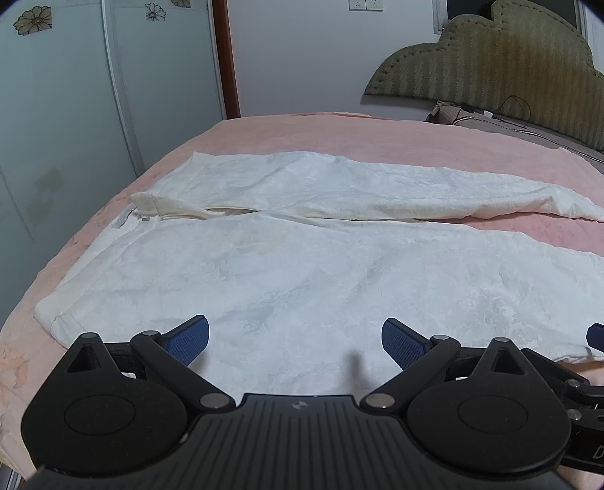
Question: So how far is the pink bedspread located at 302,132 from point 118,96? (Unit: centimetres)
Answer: 68.4 centimetres.

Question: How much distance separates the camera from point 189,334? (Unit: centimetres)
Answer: 11.9 centimetres.

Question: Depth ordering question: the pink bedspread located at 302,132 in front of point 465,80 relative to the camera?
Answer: Yes.

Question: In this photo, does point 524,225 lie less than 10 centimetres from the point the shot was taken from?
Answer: No.

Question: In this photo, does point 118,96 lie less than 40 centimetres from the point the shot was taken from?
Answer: No.

